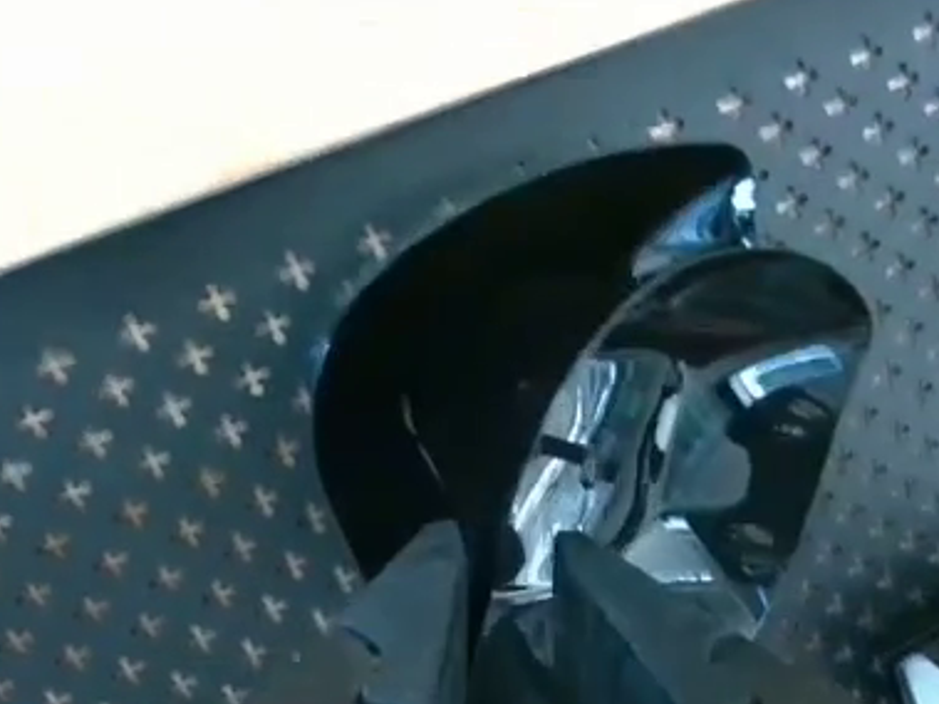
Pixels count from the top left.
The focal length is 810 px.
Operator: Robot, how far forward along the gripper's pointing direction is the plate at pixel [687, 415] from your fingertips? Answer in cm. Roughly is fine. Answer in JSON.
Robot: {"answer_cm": 3}
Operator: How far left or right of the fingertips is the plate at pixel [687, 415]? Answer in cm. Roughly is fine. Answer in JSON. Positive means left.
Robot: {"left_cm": -3}
